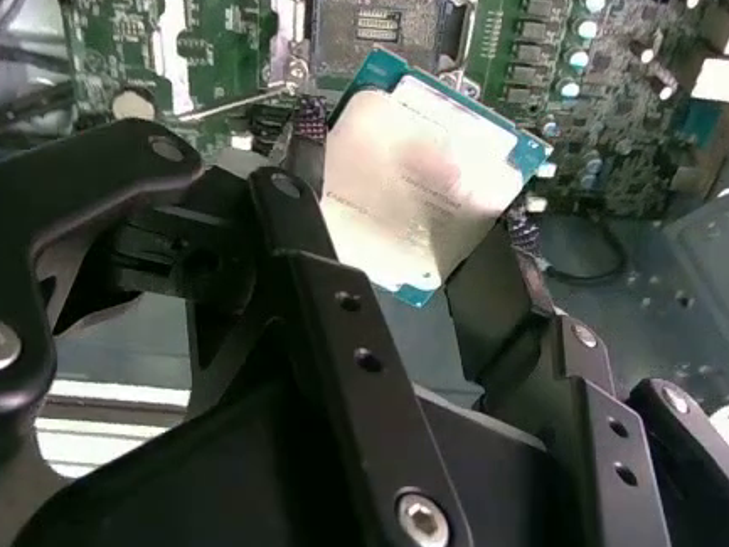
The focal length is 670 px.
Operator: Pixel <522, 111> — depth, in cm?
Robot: Roughly 32.0 centimetres.
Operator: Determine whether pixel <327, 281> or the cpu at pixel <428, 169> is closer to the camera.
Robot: That's pixel <327, 281>.
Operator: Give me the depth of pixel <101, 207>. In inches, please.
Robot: Its depth is about 3.4 inches.
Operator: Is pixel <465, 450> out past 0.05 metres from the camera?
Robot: yep
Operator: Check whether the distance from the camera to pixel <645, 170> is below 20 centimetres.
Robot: nope
